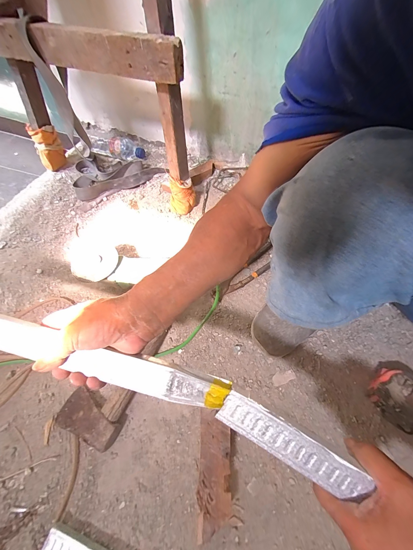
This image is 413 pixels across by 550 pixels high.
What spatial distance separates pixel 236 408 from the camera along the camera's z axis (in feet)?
0.787

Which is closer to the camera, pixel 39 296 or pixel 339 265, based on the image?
pixel 339 265

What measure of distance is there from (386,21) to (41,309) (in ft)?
2.208

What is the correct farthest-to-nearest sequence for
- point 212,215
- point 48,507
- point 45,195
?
point 45,195
point 48,507
point 212,215

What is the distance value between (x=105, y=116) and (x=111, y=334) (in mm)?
916

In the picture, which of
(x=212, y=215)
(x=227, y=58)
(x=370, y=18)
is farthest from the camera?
(x=227, y=58)

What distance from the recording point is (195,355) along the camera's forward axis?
1.546 ft

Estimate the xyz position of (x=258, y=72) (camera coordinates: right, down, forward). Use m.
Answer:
(0.121, -0.471, 0.544)

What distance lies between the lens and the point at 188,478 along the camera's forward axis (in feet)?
1.240

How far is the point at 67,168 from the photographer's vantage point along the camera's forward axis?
77.7 centimetres

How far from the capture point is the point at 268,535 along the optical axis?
0.341 m

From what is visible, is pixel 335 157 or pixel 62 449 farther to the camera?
pixel 62 449

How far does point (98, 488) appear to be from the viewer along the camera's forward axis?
0.374 metres

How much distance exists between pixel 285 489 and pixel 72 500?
0.335 meters

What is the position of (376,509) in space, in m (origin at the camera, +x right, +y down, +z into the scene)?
(0.148, 0.204, 0.204)

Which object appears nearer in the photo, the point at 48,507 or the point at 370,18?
the point at 370,18

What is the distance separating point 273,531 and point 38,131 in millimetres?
1012

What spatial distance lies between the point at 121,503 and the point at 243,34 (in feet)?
2.962

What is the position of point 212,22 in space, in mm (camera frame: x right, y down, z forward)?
(12, -533, 494)

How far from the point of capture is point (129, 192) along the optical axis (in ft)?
2.363

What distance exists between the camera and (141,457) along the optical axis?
39.5cm

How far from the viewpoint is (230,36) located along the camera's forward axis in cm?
51.0

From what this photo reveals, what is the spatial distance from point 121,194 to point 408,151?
71.2 cm
